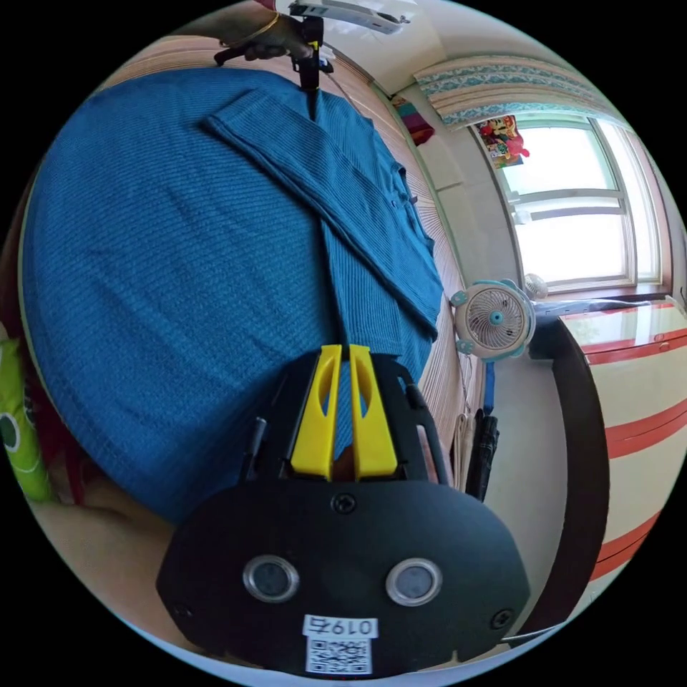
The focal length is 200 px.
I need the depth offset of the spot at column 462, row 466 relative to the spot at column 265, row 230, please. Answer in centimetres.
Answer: 53
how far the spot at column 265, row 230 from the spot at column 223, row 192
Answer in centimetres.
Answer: 8
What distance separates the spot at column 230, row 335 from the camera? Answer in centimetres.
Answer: 20
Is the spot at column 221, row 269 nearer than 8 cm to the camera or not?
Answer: No
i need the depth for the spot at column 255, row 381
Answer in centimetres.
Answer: 22
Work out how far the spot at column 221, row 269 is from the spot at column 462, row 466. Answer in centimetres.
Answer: 113
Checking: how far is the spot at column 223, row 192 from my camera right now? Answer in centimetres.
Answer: 19
